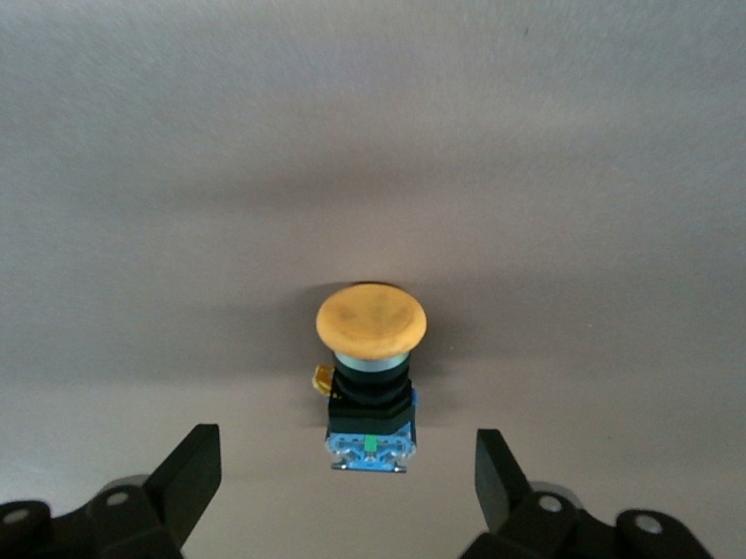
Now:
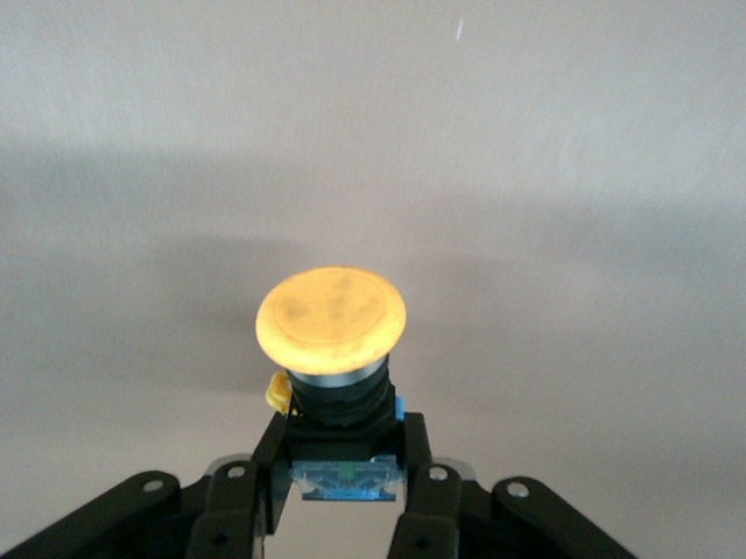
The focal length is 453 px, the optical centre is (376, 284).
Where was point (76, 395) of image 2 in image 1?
[134, 305]
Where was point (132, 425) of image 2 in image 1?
[211, 332]
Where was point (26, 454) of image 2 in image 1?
[104, 377]
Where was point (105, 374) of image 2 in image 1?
[160, 274]
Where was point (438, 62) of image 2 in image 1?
out of view
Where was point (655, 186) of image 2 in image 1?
out of view
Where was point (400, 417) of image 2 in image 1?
on the gripper
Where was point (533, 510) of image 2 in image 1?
on the gripper
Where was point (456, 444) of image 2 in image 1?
[646, 305]
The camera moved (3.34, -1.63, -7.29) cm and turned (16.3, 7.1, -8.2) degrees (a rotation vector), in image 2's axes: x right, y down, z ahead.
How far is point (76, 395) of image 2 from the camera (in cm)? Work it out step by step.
Match in image 1: (134, 305)
Lens distortion: small
With the camera's turn undone = (134, 305) rotated by (-16.3, -7.1, 8.2) degrees = (32, 402)
Parallax in x = 32 − 76 = -44 px
Pixels from centre = 32 − 376 = -344 px
Depth = (focal length × move right − pixels from centre × move ahead) ÷ parallax = (453 × 3.34 − (-344) × (-7.29)) ÷ (-44) = (1513.02 − 2507.76) ÷ (-44) = -994.74 ÷ (-44) = 22.6 cm
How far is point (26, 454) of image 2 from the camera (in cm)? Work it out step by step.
Match in image 1: (104, 377)
Lens distortion: small
With the camera's turn undone = (104, 377) rotated by (-16.3, -7.1, 8.2) degrees = (-36, 486)
Parallax in x = -36 − 26 = -62 px
Pixels from centre = -36 − 376 = -412 px
Depth = (focal length × move right − pixels from centre × move ahead) ÷ parallax = (453 × 3.34 − (-412) × (-7.29)) ÷ (-62) = (1513.02 − 3003.48) ÷ (-62) = -1490.46 ÷ (-62) = 24.0 cm
